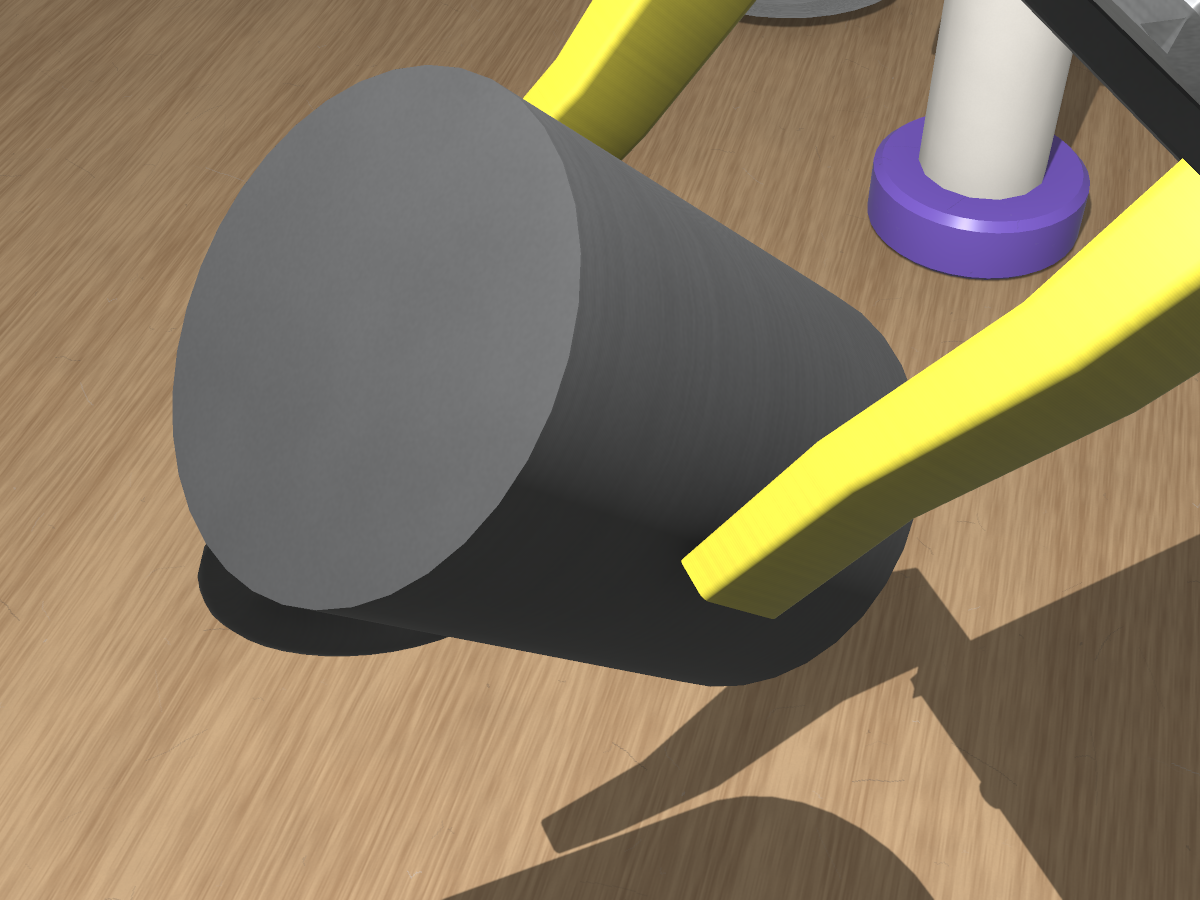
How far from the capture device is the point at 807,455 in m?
0.208

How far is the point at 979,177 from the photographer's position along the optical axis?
75.5 centimetres

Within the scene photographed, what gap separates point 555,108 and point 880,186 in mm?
554

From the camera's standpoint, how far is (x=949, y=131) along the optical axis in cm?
74.9

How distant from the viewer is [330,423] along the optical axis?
20.9cm

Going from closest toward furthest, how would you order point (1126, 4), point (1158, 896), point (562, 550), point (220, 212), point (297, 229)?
1. point (1126, 4)
2. point (562, 550)
3. point (297, 229)
4. point (1158, 896)
5. point (220, 212)

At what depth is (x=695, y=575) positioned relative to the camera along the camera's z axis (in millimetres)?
214

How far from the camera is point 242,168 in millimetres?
846

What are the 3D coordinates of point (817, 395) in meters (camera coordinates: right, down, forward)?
(0.033, -0.008, 0.234)

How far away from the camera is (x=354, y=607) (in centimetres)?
19.9

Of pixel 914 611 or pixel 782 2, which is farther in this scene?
pixel 782 2

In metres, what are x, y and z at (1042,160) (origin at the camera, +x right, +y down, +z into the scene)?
(0.215, -0.141, 0.759)

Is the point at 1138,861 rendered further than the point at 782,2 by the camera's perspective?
No

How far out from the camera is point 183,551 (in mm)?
642

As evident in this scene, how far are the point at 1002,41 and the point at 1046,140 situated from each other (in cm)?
6.7

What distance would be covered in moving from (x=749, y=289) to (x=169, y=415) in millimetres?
523

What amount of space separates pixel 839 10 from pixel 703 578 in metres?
0.792
